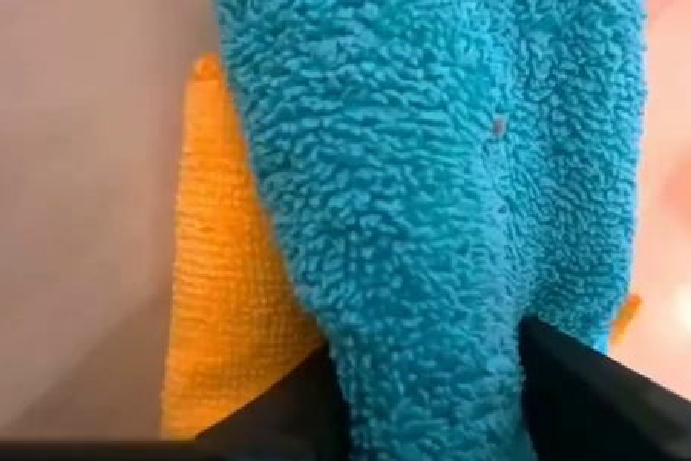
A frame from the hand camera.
To slide the folded orange towel located at (232, 294) to the horizontal centre of the photo, which way should it move, right or left?
1. right 2. left
1
Moving the folded orange towel located at (232, 294) the greatest distance sideways to touch a side border, which border, left or right, would it touch?
1. left 2. right
2
